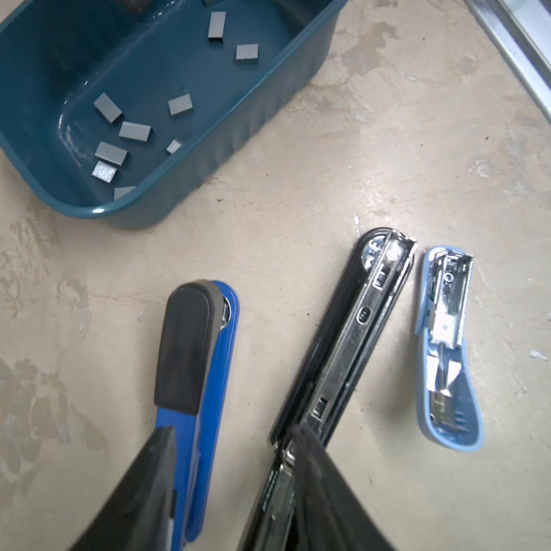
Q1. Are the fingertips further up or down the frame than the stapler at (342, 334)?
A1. down

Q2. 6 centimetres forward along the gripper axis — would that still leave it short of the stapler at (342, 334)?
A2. yes

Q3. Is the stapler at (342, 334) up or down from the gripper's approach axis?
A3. down

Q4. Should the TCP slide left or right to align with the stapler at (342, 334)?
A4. right

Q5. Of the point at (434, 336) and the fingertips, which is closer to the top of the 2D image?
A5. the point at (434, 336)

